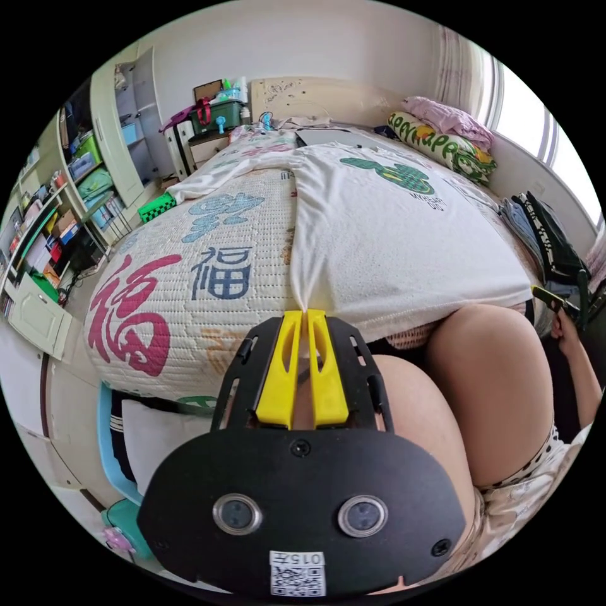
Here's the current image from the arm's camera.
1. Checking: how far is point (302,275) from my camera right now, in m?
roughly 0.242 m
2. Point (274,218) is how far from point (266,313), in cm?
roughly 21.9 cm
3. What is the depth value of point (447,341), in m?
roughly 0.200 m
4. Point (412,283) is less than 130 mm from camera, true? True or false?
false
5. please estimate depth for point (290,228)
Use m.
roughly 0.314 m
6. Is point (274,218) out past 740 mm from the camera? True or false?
false
